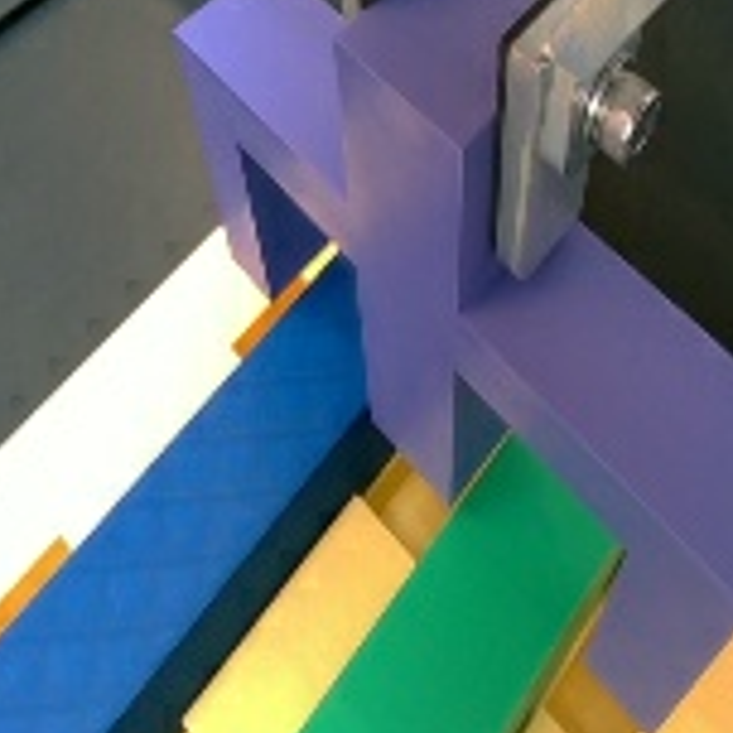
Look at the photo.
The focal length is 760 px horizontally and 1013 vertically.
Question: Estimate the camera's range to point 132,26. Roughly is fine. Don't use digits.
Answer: Four hundred twenty-six millimetres.

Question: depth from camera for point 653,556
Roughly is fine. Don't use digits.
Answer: One hundred thirty-seven millimetres.

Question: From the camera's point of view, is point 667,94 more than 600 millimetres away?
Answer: Nope.

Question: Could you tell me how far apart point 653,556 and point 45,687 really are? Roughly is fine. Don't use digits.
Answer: One hundred fifty millimetres.

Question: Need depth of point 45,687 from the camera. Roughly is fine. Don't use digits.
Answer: One hundred ninety-seven millimetres.

